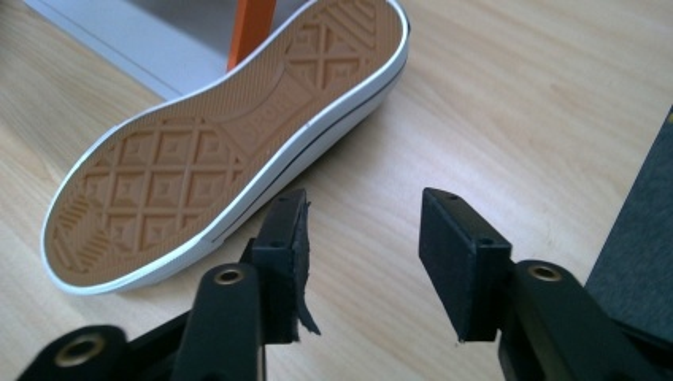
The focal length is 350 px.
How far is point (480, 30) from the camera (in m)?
0.292
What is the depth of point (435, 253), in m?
0.094
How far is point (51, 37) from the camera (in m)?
0.300
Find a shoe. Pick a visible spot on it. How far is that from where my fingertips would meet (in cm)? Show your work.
Where the fingertips would meet: pixel (363, 210), depth ≈ 11.2 cm
Shoe: pixel (172, 180), depth ≈ 19.0 cm
Ahead = object depth - fingertip depth = 19.0 - 11.2 = 7.8 cm
Right of the fingertips ≈ -9.9 cm
Down from the fingertips ≈ -1.2 cm
Distance = √(ahead² + right² + down²) = √(7.8² + (-9.9)² + (-1.2)²) = 12.7 cm
